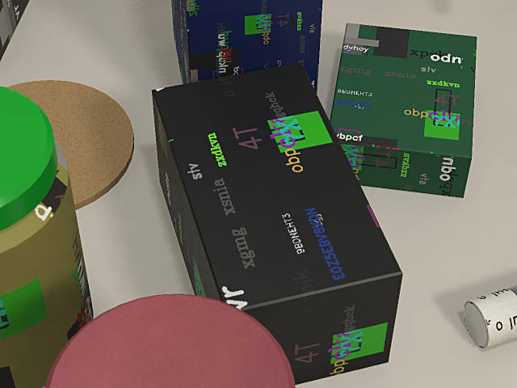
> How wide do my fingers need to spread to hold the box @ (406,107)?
2.6 inches.
